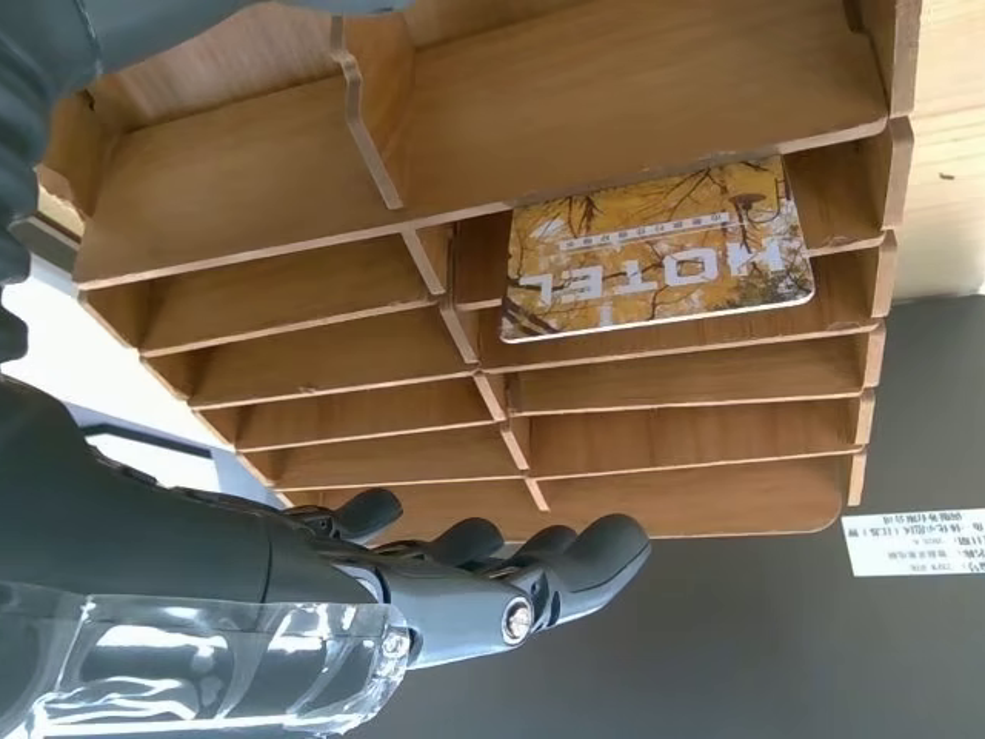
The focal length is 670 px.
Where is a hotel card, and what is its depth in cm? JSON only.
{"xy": [664, 248], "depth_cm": 11.9}
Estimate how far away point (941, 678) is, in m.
0.25
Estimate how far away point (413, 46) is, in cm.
16.2
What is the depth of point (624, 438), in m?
0.21
